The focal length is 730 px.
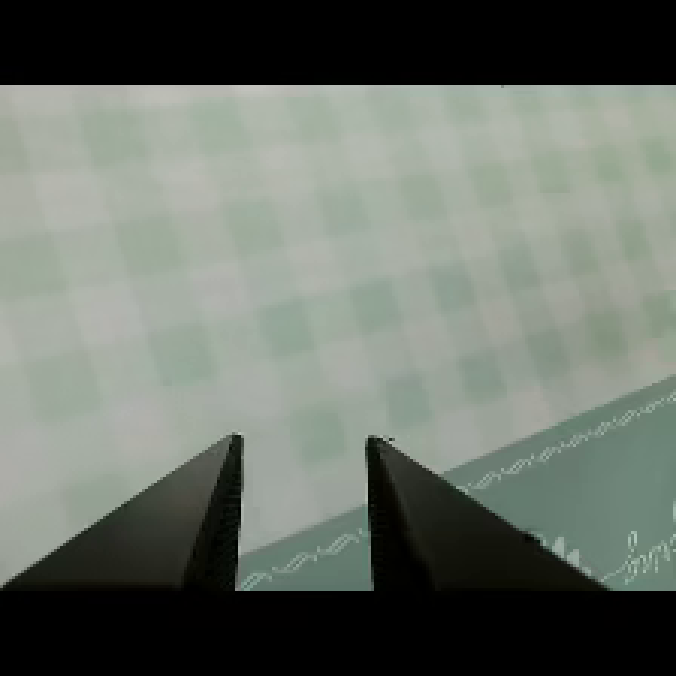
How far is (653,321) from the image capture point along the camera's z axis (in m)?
0.682

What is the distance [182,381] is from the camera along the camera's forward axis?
465 mm

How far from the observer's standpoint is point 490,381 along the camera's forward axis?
1.898ft

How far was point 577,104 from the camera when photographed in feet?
2.284

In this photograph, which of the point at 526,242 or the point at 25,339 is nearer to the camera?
the point at 25,339

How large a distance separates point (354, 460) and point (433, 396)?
0.279 feet

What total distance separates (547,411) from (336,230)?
23.3 centimetres

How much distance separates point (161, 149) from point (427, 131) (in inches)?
9.11

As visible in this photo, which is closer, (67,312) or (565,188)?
(67,312)

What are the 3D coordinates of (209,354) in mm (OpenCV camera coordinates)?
(-69, 3, 477)

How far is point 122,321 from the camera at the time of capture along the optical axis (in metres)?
0.455

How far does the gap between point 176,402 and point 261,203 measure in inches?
6.18

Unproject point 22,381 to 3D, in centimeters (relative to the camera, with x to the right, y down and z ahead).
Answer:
(-17.0, 1.9, 42.2)

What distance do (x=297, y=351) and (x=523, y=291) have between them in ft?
0.734

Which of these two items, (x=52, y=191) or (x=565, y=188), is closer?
(x=52, y=191)

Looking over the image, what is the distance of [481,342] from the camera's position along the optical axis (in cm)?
58.3

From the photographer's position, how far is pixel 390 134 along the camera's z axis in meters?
0.584

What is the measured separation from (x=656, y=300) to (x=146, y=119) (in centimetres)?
49.4

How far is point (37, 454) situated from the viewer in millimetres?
418

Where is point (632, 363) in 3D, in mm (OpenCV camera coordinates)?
(288, 13, 658)

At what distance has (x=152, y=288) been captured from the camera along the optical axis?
468mm
